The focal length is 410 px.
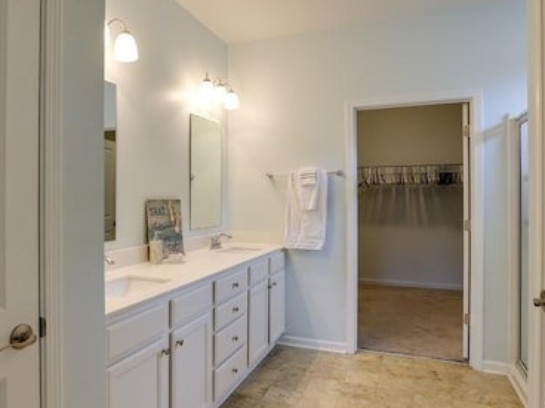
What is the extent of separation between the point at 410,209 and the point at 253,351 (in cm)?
378

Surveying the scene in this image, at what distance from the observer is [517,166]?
3.05 m

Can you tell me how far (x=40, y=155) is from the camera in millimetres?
1016

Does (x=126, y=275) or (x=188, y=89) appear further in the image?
(x=188, y=89)

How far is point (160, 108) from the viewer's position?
105 inches

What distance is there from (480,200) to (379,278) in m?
3.12

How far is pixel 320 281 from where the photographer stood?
343 centimetres

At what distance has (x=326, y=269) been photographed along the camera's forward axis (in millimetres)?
3415

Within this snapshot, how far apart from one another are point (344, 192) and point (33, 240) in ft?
8.63

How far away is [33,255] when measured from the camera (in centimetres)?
100

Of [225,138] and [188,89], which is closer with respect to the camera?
[188,89]

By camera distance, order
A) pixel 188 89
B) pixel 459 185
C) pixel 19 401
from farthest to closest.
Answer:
pixel 459 185 → pixel 188 89 → pixel 19 401

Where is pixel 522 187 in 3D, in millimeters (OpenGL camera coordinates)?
(1667, 117, -3031)

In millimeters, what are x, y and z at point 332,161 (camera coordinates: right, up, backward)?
(458, 339, -3376)

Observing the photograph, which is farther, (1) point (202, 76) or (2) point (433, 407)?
(1) point (202, 76)

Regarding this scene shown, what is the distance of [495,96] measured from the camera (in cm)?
311

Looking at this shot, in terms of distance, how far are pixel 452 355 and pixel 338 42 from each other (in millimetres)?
2621

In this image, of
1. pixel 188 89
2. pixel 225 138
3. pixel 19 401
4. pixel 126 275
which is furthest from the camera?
pixel 225 138

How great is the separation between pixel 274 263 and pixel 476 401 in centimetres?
151

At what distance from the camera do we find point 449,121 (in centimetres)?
558

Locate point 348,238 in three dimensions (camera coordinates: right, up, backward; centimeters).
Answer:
(58, -27, -336)

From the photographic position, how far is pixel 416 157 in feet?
18.7

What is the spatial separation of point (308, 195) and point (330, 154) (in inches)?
15.2
